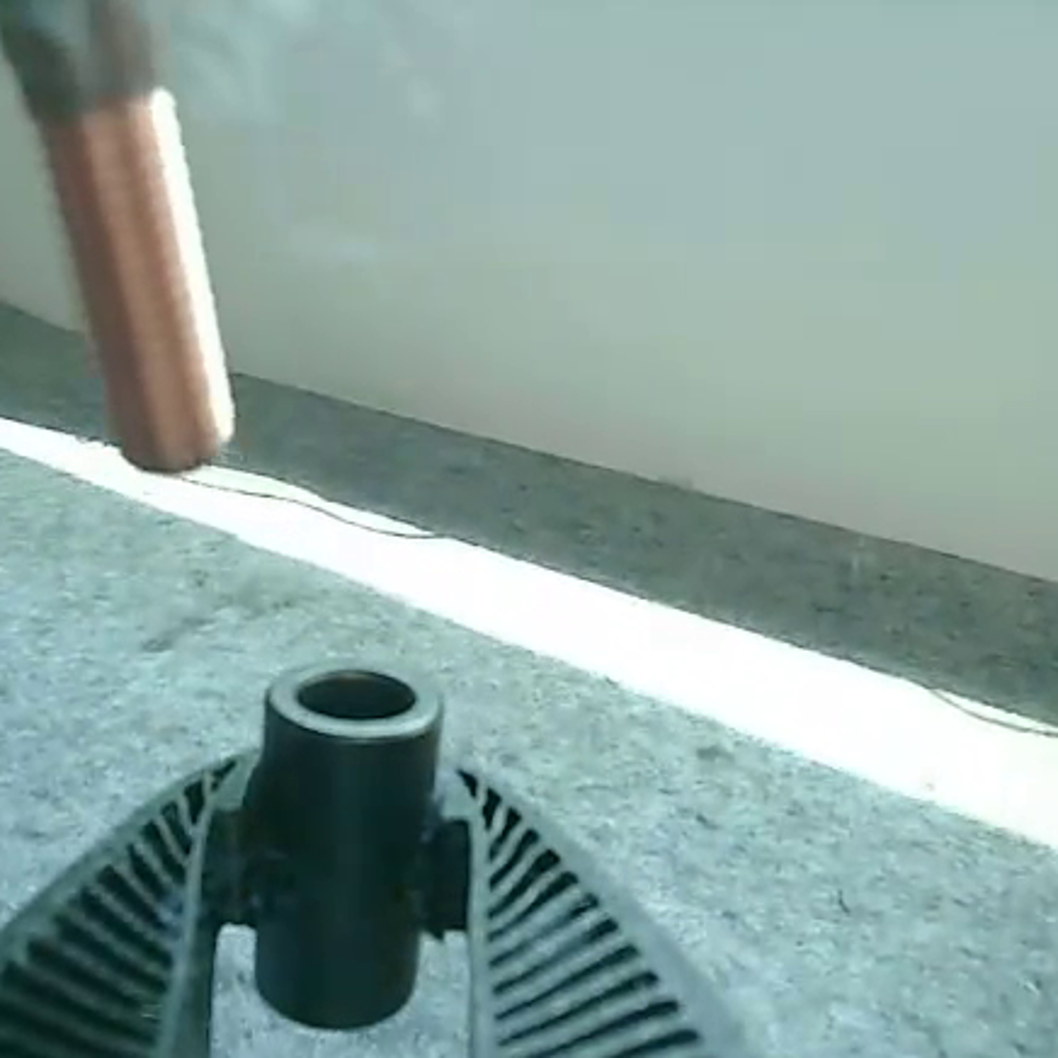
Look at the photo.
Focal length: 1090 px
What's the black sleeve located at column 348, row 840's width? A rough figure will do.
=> 0.02 m
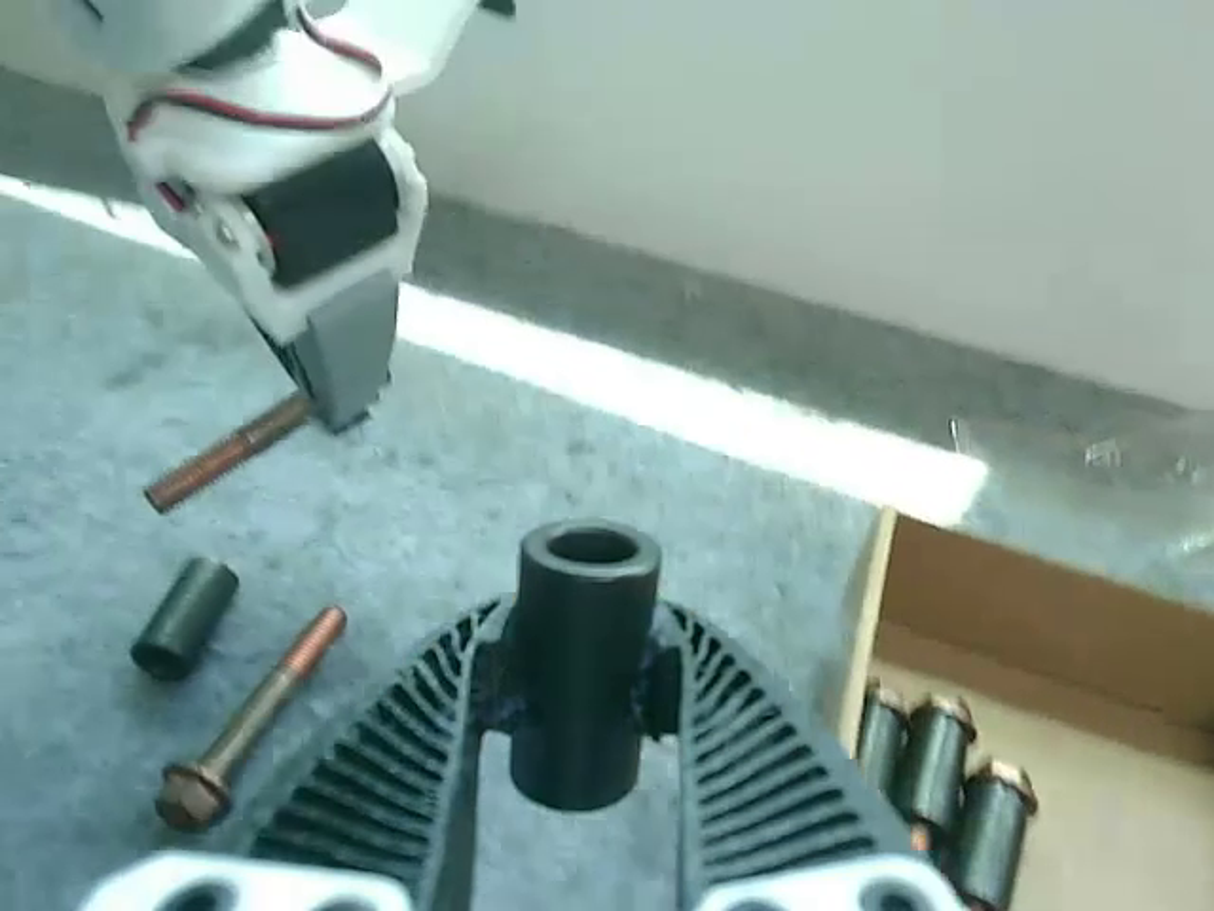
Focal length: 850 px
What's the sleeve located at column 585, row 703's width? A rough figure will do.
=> 0.02 m
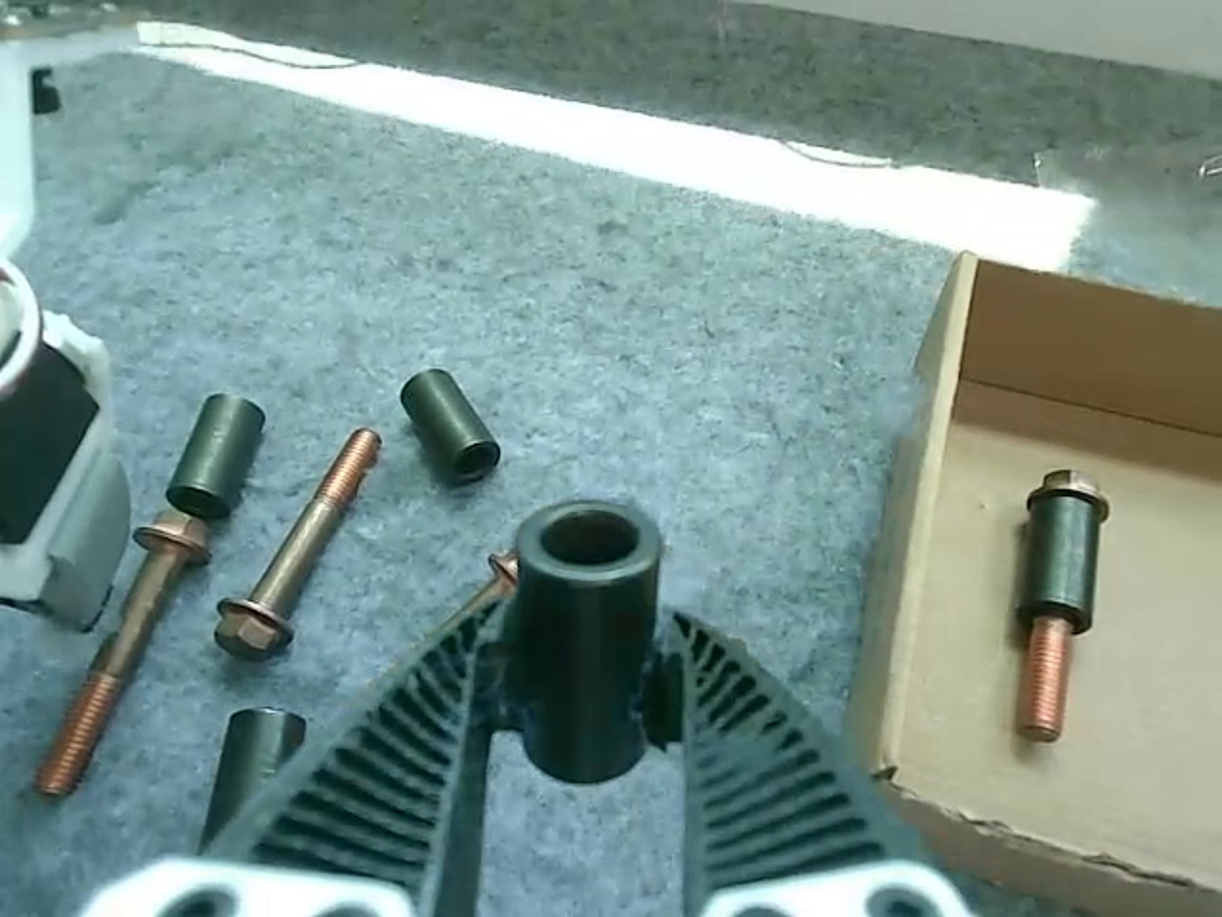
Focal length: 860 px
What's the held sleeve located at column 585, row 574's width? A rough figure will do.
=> 0.02 m
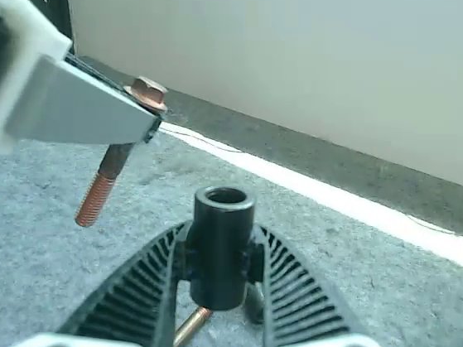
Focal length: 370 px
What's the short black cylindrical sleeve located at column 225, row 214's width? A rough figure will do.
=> 0.02 m
